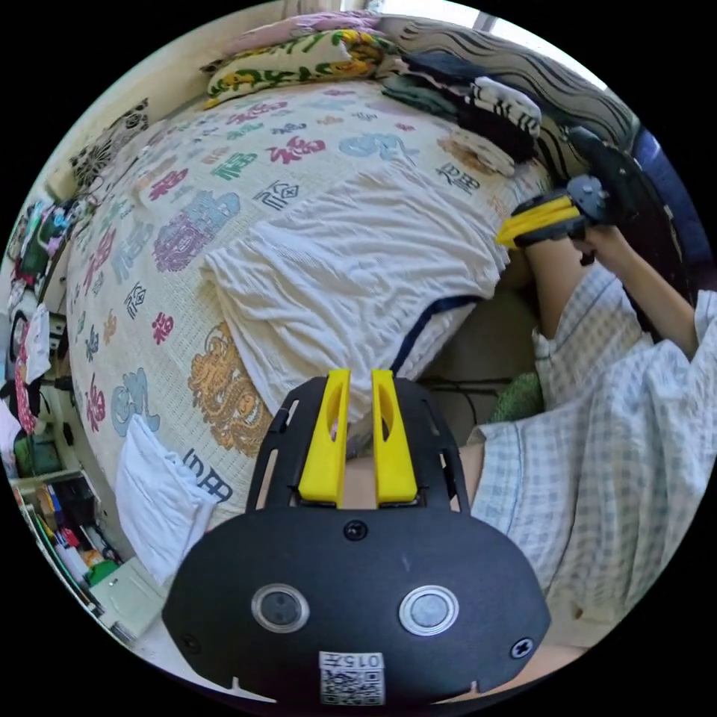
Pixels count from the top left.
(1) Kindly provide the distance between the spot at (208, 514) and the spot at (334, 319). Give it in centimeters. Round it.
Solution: Measured in 3D, the distance from the spot at (208, 514) to the spot at (334, 319) is 28 centimeters.
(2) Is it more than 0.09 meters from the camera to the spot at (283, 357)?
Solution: Yes
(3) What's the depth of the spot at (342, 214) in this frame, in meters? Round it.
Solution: In this image, the depth of the spot at (342, 214) is roughly 0.24 meters.
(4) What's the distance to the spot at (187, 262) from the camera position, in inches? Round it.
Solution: The range from the camera to the spot at (187, 262) is 9 inches.
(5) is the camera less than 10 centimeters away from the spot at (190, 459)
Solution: No
